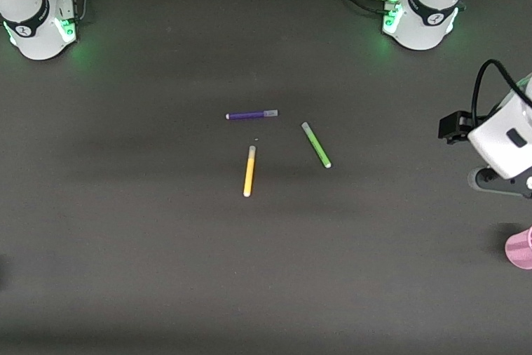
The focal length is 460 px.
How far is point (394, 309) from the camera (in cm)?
99.6
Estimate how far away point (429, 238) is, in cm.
104.7
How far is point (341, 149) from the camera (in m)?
1.135
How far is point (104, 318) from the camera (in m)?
1.018
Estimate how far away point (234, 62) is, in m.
1.228
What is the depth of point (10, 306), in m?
1.029
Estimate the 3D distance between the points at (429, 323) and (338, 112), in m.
0.538
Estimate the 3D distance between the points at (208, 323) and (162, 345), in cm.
10.9
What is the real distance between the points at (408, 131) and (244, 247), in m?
0.507
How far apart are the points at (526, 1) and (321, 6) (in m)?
0.562
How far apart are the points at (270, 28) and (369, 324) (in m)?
0.805
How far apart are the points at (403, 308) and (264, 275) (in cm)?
30.8
